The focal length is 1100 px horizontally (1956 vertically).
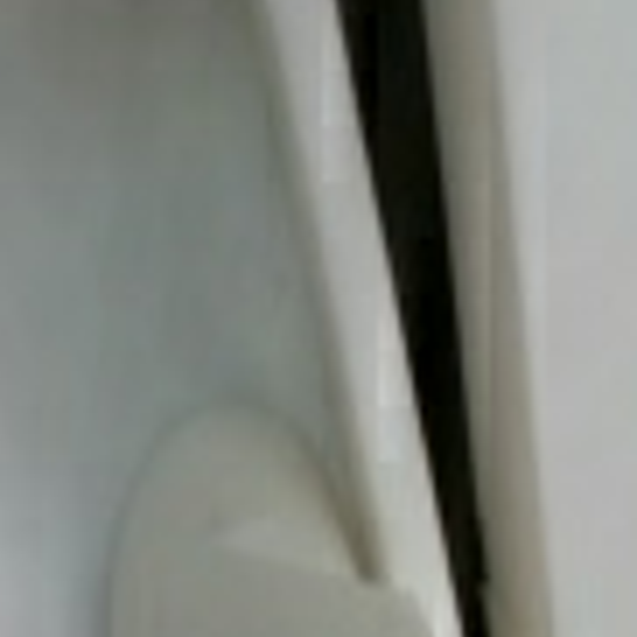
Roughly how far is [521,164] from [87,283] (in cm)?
5.5

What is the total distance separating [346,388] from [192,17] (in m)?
0.035

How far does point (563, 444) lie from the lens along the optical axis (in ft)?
0.414

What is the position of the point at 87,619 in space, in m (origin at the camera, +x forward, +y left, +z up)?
(0.147, 0.031, -0.023)

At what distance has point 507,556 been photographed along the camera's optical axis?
13.8 centimetres

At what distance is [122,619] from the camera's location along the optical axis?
0.143m

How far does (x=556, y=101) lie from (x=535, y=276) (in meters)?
0.011

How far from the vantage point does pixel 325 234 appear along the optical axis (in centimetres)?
11.9

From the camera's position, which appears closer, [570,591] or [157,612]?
[157,612]

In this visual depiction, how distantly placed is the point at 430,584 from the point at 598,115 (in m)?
0.034

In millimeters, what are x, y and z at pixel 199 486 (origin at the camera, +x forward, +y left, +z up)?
(135, 15, -12)

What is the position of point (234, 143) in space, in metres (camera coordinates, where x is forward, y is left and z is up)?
(0.141, 0.011, 0.013)

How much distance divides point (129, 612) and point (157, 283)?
0.080 ft

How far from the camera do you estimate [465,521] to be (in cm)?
15.4

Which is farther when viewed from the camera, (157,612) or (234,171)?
(234,171)

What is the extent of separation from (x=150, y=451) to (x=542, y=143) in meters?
0.056

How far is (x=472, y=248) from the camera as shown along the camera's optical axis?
0.433 feet

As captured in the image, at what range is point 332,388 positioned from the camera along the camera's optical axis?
14.8 centimetres

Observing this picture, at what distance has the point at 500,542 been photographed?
13.9 cm

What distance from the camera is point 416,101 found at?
146 millimetres
